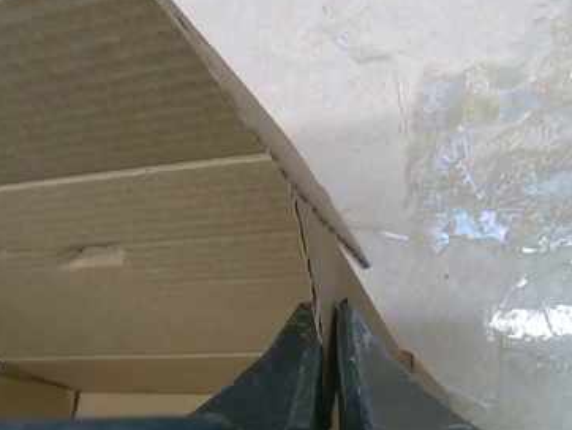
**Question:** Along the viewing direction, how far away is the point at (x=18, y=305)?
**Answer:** About 219 millimetres

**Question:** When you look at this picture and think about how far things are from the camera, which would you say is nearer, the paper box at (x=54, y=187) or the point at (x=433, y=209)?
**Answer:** The paper box at (x=54, y=187)

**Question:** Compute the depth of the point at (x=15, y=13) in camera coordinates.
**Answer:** About 113 millimetres

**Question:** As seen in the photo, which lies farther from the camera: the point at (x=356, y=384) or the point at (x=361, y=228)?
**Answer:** The point at (x=361, y=228)

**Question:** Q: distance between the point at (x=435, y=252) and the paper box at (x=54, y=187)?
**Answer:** About 146 millimetres

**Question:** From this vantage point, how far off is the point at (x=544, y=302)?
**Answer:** About 220 millimetres

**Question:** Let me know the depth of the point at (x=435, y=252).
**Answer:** About 244 millimetres

